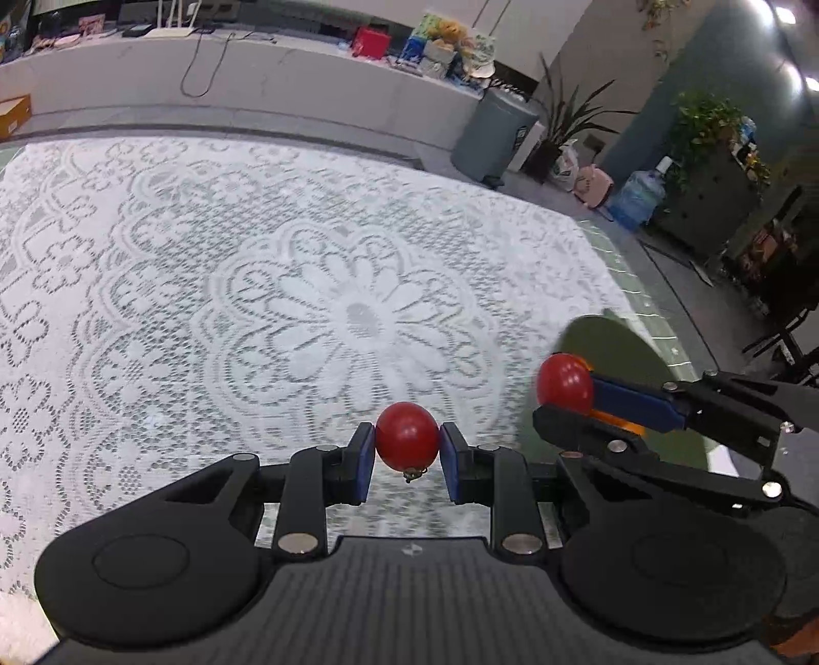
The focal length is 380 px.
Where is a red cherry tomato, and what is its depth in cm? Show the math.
Location: (407, 435)
Edges: (407, 402), (407, 472)
Span in the image = 472 - 402 = 70 px
Real span ≈ 2.9 cm
Distance = focal length * real span / span in the image = 380 * 2.9 / 70 = 15.7 cm
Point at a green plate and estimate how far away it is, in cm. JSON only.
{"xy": [615, 353], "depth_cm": 32.4}
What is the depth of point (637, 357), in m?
0.320
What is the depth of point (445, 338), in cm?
33.1
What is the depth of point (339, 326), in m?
0.294
